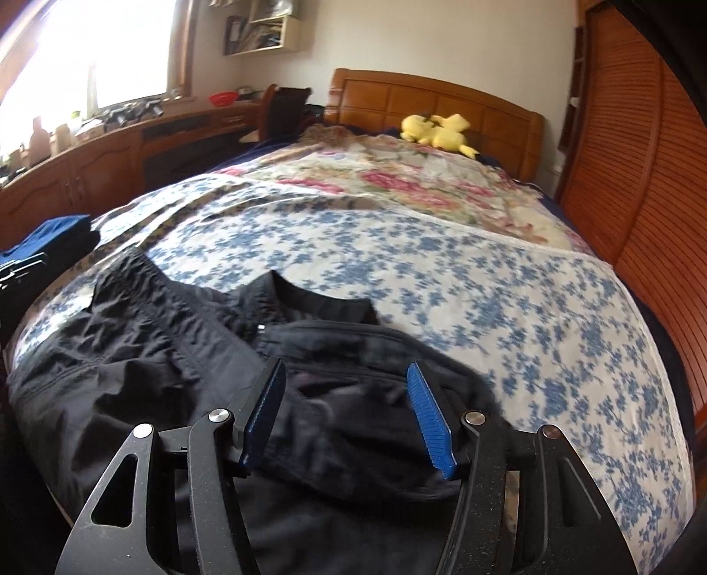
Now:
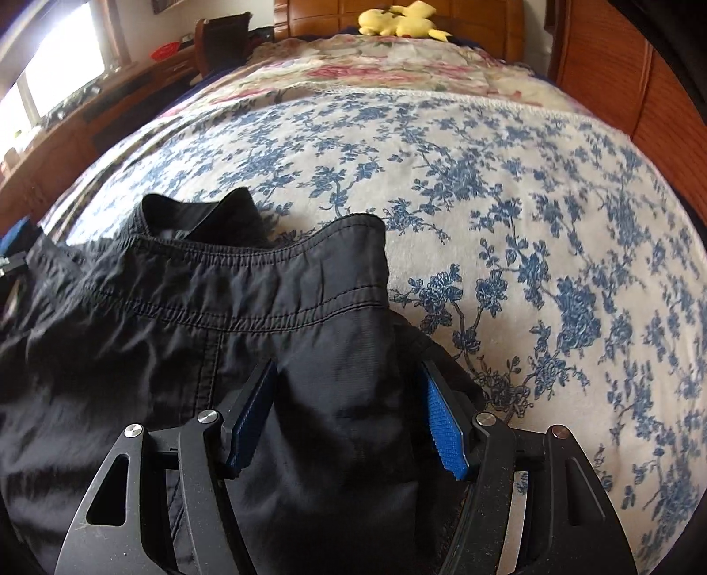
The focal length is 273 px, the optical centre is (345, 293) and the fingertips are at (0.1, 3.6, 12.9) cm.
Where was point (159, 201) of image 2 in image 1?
[280, 279]
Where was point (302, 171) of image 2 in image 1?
[392, 290]
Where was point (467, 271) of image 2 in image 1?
[496, 373]
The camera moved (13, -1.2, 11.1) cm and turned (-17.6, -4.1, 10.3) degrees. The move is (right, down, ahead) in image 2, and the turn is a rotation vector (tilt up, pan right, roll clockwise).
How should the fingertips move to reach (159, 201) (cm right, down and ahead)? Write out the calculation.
In image 1: (280, 279)
Lens distortion: too large to triangulate
Estimated depth ≈ 23.1 cm
Right of the camera ≈ -20.1 cm
Down from the camera ≈ -9.9 cm
Offset = (right, down, depth) - fingertips = (-20.1, -9.9, 23.1) - (0.1, 3.6, 12.9) = (-20.2, -13.5, 10.2) cm
Would closing now pinch that exact spot? no
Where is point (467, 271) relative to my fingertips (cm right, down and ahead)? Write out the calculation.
In image 1: (496, 373)
Lens distortion: too large to triangulate
Estimated depth ≈ 17.5 cm
Right of the camera ≈ 8.4 cm
Down from the camera ≈ -1.5 cm
Offset = (right, down, depth) - fingertips = (8.4, -1.5, 17.5) - (0.1, 3.6, 12.9) = (8.3, -5.1, 4.6) cm
Would closing now pinch that exact spot? no
